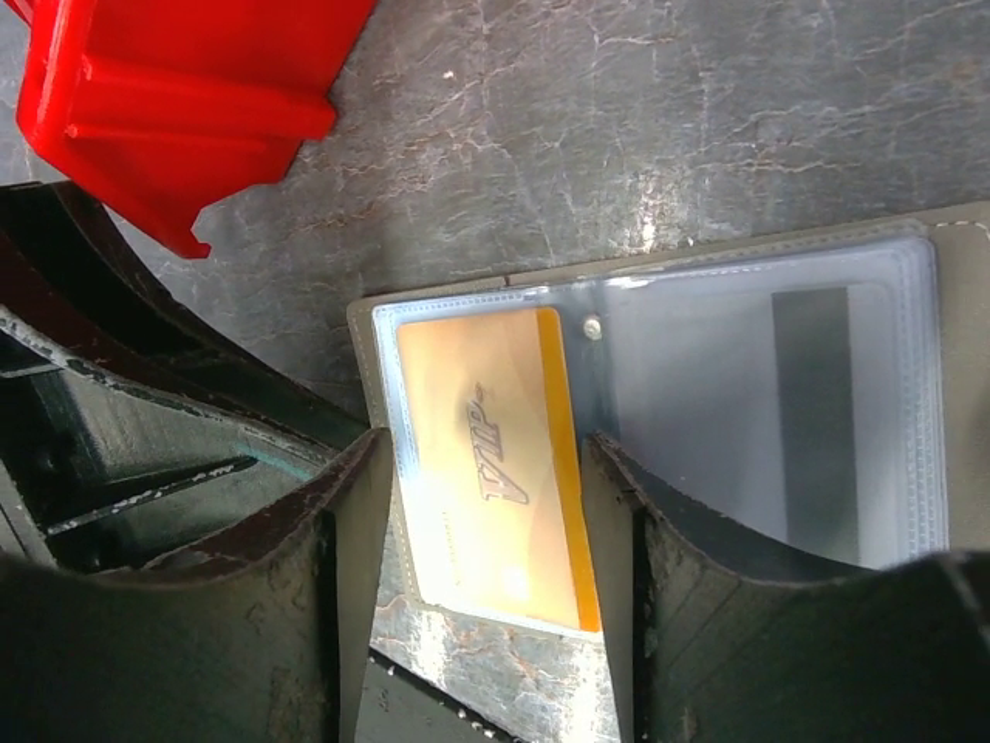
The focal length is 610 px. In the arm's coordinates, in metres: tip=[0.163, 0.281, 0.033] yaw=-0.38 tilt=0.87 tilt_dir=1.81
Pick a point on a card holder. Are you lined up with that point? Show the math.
Card holder: pixel (696, 263)
Going straight down, the gripper lands at: (513, 431)
Offset right in the picture ≈ 0.043 m
Offset up in the picture ≈ 0.044 m
Picture right, in the arm's axes = (cos(yaw), sin(yaw)) = (cos(-0.38), sin(-0.38)) = (0.929, -0.371)
Picture up, in the arm's axes = (-sin(yaw), cos(yaw)) = (0.371, 0.929)
Move = offset right * picture right + offset up * picture up = 0.043 * (0.929, -0.371) + 0.044 * (0.371, 0.929) = (0.056, 0.025) m
Target = tip + move = (0.163, 0.281) + (0.056, 0.025) = (0.219, 0.306) m
Length of the move = sqrt(0.056^2 + 0.025^2) = 0.061 m
Lined up (within 0.02 m)? 0.061 >= 0.02, so no
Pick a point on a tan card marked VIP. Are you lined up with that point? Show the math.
Tan card marked VIP: pixel (464, 387)
Going straight down, the gripper lands at: (513, 431)
Offset right in the picture ≈ -0.015 m
Offset up in the picture ≈ 0.010 m
Picture right, in the arm's axes = (cos(yaw), sin(yaw)) = (cos(-0.38), sin(-0.38)) = (0.929, -0.371)
Picture up, in the arm's axes = (-sin(yaw), cos(yaw)) = (0.371, 0.929)
Move = offset right * picture right + offset up * picture up = -0.015 * (0.929, -0.371) + 0.010 * (0.371, 0.929) = (-0.010, 0.015) m
Target = tip + move = (0.163, 0.281) + (-0.010, 0.015) = (0.153, 0.296) m
Length of the move = sqrt((-0.010)^2 + 0.015^2) = 0.018 m
Lined up (within 0.02 m)? 0.018 < 0.02, so yes
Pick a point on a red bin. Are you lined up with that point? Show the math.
Red bin: pixel (186, 93)
Going straight down, the gripper lands at: (513, 431)
Offset right in the picture ≈ -0.057 m
Offset up in the picture ≈ 0.083 m
Picture right, in the arm's axes = (cos(yaw), sin(yaw)) = (cos(-0.38), sin(-0.38)) = (0.929, -0.371)
Picture up, in the arm's axes = (-sin(yaw), cos(yaw)) = (0.371, 0.929)
Move = offset right * picture right + offset up * picture up = -0.057 * (0.929, -0.371) + 0.083 * (0.371, 0.929) = (-0.022, 0.098) m
Target = tip + move = (0.163, 0.281) + (-0.022, 0.098) = (0.141, 0.379) m
Length of the move = sqrt((-0.022)^2 + 0.098^2) = 0.100 m
Lined up (within 0.02 m)? 0.100 >= 0.02, so no
